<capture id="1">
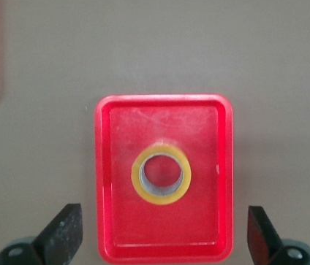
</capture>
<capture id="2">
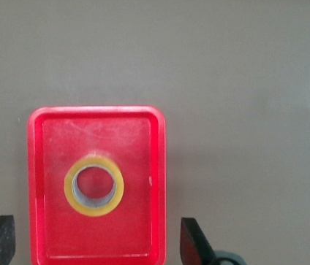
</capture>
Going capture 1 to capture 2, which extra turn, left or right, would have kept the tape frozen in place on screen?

left

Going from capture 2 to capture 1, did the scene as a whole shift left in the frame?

no

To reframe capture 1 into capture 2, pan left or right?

right

